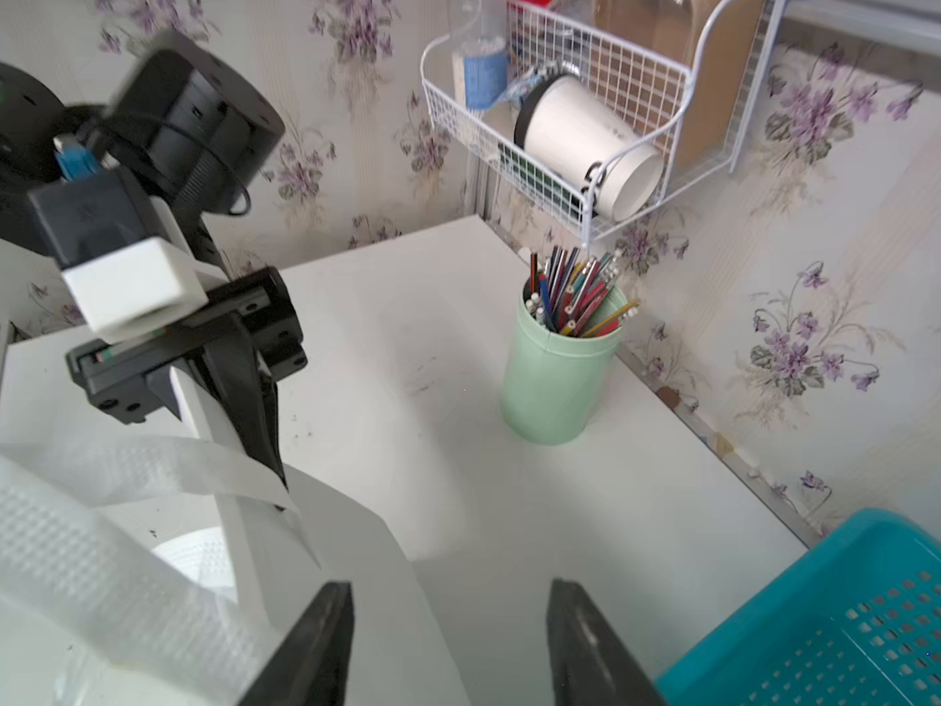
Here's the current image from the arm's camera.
### How far is the pencil cup in front of your fingers, counting only the gripper's forward direction in cm? Number only.
31.0

### Looking at the image, is the pencil cup situated on the gripper's left or right?
right

